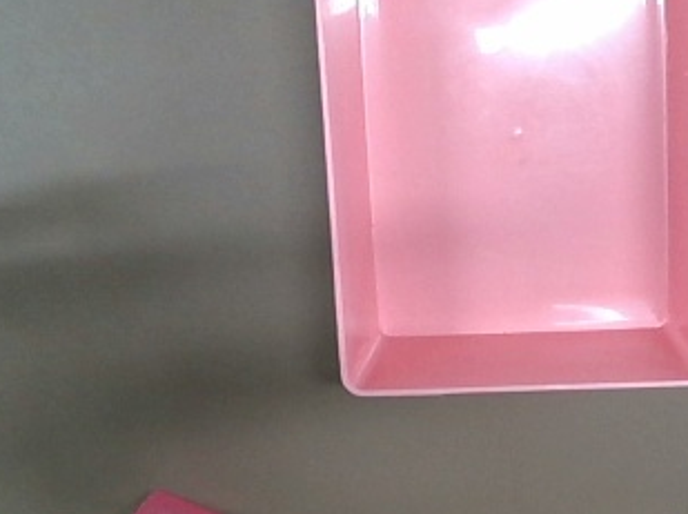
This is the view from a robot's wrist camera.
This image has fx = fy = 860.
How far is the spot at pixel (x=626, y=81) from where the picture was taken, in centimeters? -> 59.8 centimeters
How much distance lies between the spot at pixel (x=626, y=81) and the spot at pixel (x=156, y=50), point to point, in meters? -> 0.346 meters
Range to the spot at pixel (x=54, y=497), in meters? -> 0.748 meters
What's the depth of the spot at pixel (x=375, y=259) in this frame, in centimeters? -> 66.1 centimeters
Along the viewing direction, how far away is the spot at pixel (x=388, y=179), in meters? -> 0.647 meters
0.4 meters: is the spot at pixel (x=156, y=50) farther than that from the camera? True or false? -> True
